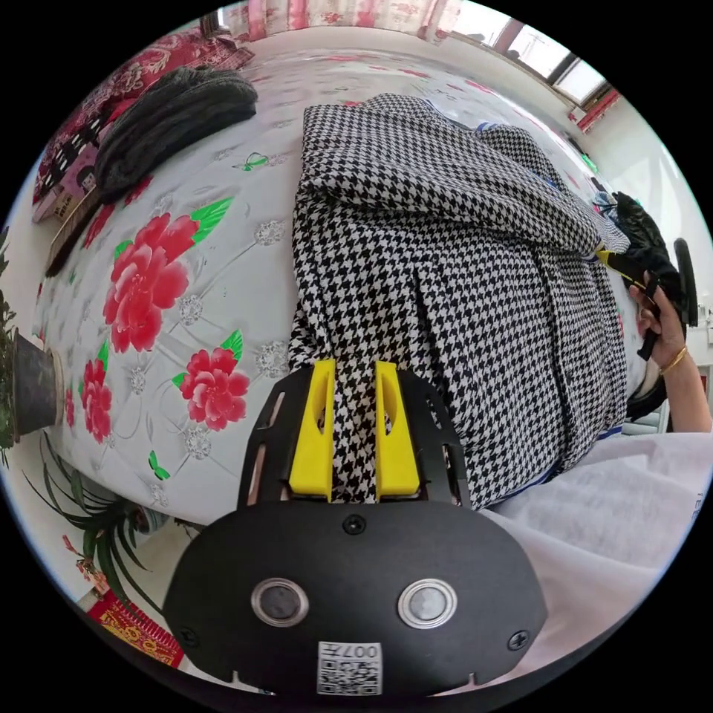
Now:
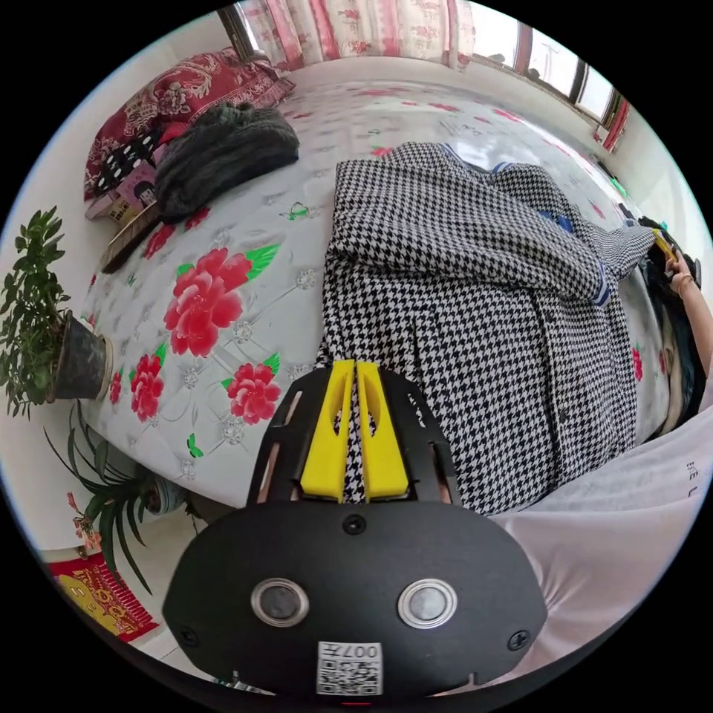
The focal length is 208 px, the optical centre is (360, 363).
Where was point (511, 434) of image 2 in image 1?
[526, 401]
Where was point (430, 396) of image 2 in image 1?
[447, 365]
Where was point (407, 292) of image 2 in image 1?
[403, 240]
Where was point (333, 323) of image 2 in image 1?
[311, 283]
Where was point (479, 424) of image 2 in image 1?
[498, 393]
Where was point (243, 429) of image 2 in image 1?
[210, 438]
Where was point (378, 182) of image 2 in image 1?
[356, 125]
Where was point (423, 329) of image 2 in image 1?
[428, 283]
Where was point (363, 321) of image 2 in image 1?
[350, 277]
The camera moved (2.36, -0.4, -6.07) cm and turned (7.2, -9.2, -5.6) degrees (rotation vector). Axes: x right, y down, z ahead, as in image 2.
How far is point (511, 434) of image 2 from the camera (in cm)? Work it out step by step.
Same point in image 1: (526, 401)
Lens distortion: too large to triangulate
Depth ≈ 21.4 cm
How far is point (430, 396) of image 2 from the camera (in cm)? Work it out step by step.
Same point in image 1: (447, 365)
Lens distortion: small
With the camera's turn undone = (447, 365) rotated by (-7.2, 9.2, 5.6) degrees = (489, 404)
Disparity in x = 489 - 430 = 59 px
Pixels from centre = 489 - 360 = 129 px
Depth = (focal length × move right - pixels from centre × move ahead) / disparity = (208 × 2.36 - 129 × (-6.07)) / 59 = (490.88 - (-783.03)) / 59 = 1273.91 / 59 = 21.6 cm
